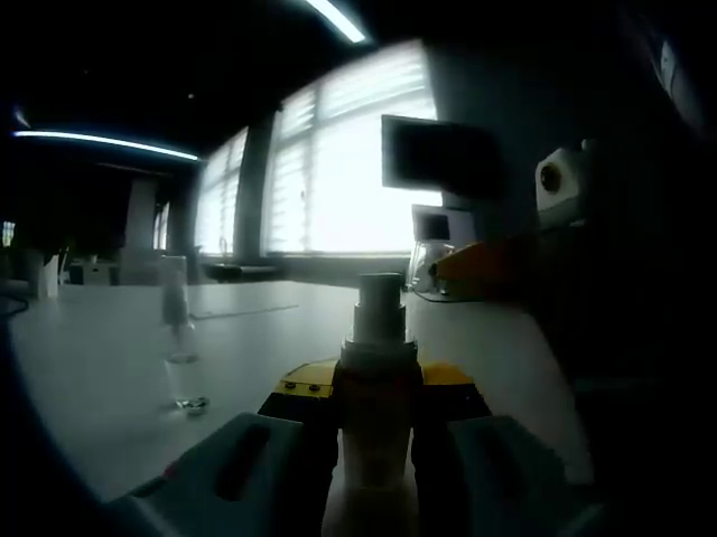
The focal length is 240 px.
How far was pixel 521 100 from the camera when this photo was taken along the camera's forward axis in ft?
2.910

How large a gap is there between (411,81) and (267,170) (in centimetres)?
169.7

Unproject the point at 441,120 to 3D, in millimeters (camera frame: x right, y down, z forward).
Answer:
(463, -872, 1196)

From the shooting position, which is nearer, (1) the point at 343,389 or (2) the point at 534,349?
(1) the point at 343,389

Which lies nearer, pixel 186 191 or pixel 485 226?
pixel 485 226

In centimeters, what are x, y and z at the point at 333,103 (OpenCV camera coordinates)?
(-30.5, -146.5, 179.0)

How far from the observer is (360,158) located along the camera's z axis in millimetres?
1635

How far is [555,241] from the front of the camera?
0.373 ft

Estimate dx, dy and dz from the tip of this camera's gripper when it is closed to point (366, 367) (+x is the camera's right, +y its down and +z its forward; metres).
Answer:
(0.003, -0.011, -0.043)

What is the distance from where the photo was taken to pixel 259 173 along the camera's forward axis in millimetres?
2300

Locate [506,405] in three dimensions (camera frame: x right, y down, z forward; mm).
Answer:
(111, 114, 135)

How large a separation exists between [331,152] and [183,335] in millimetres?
1926

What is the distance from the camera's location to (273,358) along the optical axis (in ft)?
0.826

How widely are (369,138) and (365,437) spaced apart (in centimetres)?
181.6

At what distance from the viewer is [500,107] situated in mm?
974

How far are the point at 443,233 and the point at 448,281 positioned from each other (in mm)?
953

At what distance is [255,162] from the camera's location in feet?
7.692

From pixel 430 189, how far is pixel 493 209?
367 mm

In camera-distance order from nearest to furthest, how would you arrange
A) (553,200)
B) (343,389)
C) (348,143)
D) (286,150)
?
(343,389) < (553,200) < (348,143) < (286,150)

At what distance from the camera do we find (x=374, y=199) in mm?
1574

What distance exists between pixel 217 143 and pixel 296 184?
7.242 ft

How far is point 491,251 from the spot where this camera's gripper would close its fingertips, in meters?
0.095

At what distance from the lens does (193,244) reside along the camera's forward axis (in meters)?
3.235

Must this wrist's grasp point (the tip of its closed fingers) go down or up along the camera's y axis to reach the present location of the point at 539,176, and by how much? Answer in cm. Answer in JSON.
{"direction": "up", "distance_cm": 12.9}

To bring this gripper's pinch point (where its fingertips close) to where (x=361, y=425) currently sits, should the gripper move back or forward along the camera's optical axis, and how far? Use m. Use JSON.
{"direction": "back", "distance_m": 0.043}

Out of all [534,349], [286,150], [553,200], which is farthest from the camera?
[286,150]

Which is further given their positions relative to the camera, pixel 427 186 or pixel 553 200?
pixel 427 186
